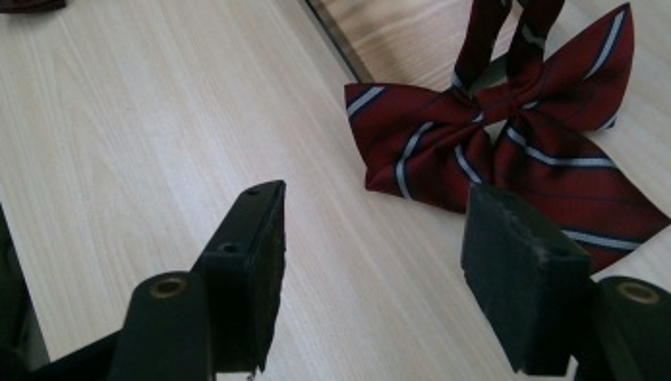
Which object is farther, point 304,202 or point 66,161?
point 66,161

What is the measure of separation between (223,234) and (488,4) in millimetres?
131

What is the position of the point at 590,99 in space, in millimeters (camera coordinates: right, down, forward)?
(119, -43, 195)

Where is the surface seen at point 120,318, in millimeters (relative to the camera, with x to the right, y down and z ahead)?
(-122, 73, 239)

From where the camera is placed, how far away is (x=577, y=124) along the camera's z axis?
0.202m

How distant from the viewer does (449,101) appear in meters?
0.187

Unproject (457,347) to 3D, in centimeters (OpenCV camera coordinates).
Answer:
(6.0, 7.7, 20.9)

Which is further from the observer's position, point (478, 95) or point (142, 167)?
point (142, 167)

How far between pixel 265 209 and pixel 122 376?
0.142 feet

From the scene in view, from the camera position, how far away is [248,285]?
7.2 centimetres

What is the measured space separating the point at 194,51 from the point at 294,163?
3.90 inches

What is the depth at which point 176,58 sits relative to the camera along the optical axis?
0.854ft

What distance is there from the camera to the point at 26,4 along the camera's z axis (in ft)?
0.890

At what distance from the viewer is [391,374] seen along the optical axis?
21.1 centimetres

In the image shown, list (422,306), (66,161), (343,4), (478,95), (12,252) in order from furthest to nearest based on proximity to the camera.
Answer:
(12,252)
(66,161)
(343,4)
(422,306)
(478,95)

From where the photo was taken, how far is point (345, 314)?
22.0 centimetres

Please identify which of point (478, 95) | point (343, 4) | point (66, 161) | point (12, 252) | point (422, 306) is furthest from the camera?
point (12, 252)

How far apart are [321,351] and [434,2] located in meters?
0.197

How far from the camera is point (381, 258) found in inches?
8.70

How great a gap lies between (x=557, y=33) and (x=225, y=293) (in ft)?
0.760

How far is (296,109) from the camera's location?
24.2cm

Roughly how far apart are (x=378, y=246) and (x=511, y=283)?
0.144m

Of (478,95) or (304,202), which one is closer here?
(478,95)
